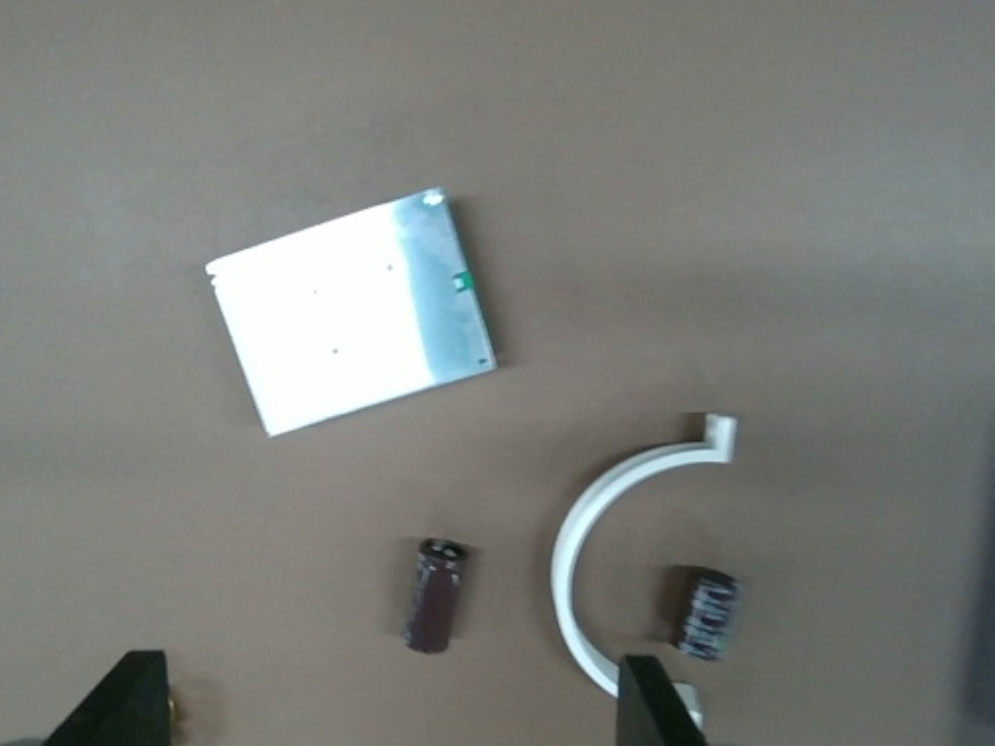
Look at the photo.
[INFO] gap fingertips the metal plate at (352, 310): 268 mm
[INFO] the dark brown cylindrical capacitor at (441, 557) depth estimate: 444 mm
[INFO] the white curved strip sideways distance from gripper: 160 mm to the right
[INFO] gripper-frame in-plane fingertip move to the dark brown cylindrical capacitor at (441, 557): 10 mm to the right and 49 mm down
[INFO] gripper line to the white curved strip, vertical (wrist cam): 16 mm up
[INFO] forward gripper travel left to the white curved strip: 260 mm
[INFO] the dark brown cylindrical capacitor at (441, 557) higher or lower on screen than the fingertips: higher
